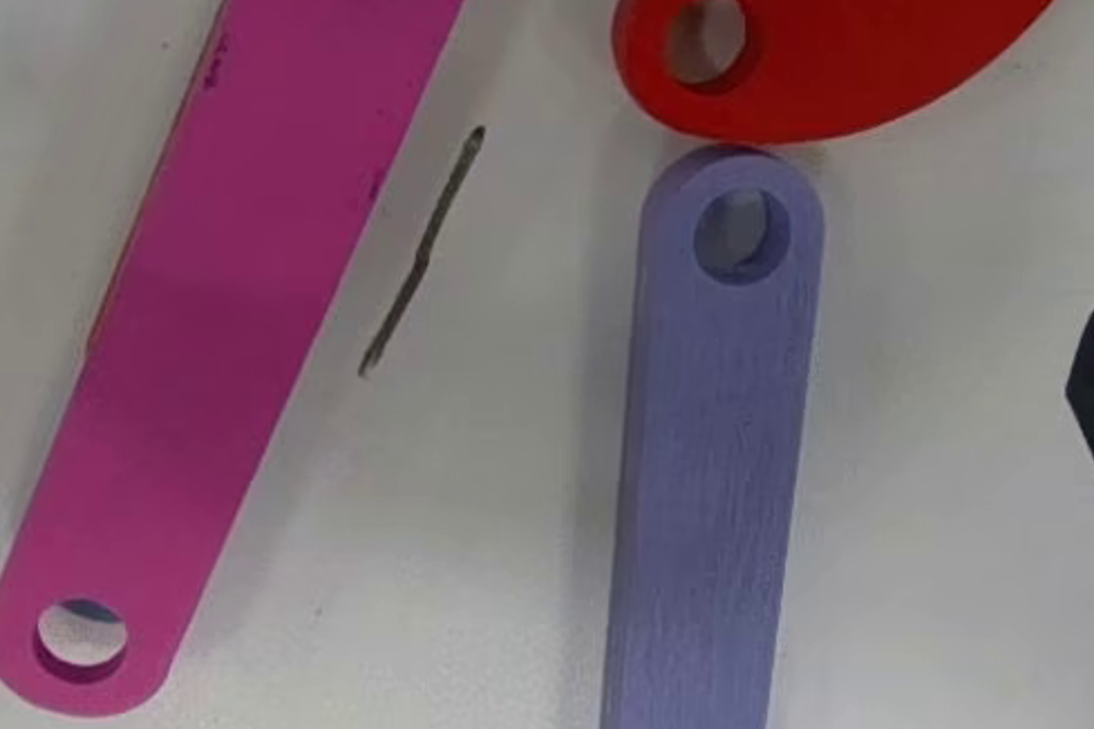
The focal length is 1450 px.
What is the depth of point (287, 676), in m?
0.17
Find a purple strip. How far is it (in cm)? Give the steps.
Position in the image: (708, 510)
Endpoints: (619, 508), (791, 523)
Apparent size = √((791 - 619)² + (523 - 508)²) = 173 px
True size ≈ 1.9 cm
Distance from the camera = focal length · true size / apparent size = 1450 · 1.9 / 173 = 15.9 cm
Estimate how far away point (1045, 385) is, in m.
0.16
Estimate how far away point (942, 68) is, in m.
0.14
